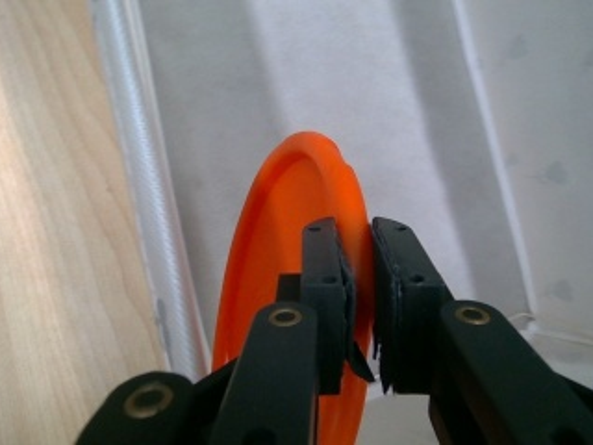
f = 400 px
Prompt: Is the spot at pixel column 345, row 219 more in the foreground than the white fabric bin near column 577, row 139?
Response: yes

